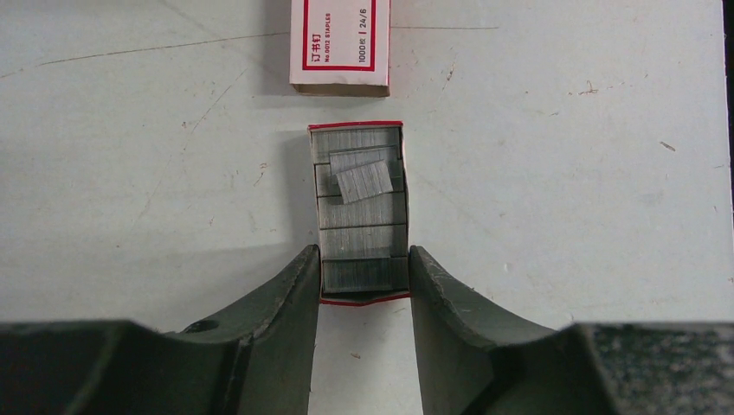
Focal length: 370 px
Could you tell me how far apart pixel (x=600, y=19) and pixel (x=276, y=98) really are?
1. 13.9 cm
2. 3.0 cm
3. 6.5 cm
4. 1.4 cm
1. 13.9 cm
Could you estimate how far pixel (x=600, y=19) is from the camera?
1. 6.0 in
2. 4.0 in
1. 6.0 in
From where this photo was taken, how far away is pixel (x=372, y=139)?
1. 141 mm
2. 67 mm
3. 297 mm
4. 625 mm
1. 141 mm
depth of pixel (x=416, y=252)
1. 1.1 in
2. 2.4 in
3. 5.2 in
3. 5.2 in
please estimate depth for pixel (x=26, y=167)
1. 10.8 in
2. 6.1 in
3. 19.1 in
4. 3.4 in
2. 6.1 in
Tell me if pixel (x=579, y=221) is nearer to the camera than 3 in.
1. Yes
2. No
2. No
